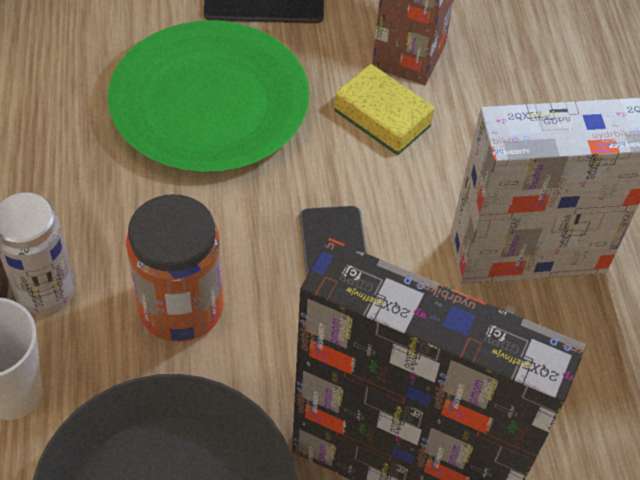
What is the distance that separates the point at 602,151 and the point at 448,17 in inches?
14.69

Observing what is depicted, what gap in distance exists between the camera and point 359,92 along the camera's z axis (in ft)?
4.231

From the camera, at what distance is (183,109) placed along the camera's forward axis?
4.278 feet

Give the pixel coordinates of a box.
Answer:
[547,190]

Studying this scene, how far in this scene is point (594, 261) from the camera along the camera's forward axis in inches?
46.39

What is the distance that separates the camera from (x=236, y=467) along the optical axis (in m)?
1.055

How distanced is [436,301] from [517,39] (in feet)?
2.197

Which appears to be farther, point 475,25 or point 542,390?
point 475,25

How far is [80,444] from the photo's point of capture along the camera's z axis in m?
1.045

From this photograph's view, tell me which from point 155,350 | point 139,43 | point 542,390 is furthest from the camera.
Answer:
point 139,43

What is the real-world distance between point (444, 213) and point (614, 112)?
0.825 feet

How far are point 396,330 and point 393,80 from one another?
1.830 ft

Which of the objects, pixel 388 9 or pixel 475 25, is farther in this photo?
pixel 475 25

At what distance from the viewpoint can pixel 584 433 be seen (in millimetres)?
1094

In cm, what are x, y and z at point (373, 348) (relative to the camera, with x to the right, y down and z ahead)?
(4.1, 8.2, 84.2)

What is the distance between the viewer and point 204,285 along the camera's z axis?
3.480ft

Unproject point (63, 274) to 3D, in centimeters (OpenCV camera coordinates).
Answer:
(-25.6, 3.4, 110.9)

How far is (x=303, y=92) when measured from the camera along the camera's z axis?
4.284 ft
